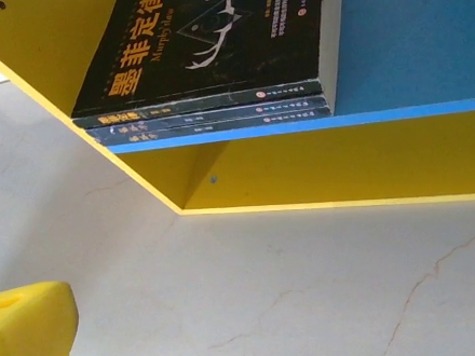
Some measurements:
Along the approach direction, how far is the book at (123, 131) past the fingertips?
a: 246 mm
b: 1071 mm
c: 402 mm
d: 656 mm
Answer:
a: 246 mm
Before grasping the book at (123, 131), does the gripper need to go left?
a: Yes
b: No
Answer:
a: Yes
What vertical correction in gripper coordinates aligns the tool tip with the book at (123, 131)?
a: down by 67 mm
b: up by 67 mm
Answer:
a: down by 67 mm
